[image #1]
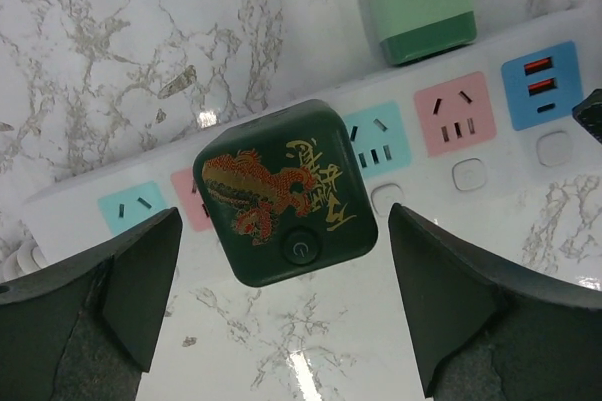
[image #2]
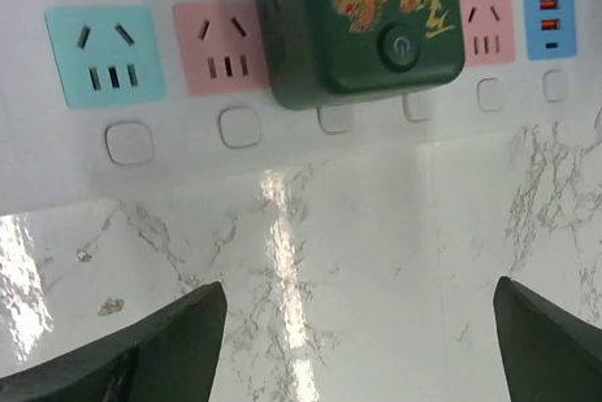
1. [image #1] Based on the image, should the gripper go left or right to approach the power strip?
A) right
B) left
A) right
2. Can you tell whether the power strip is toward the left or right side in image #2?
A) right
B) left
B) left
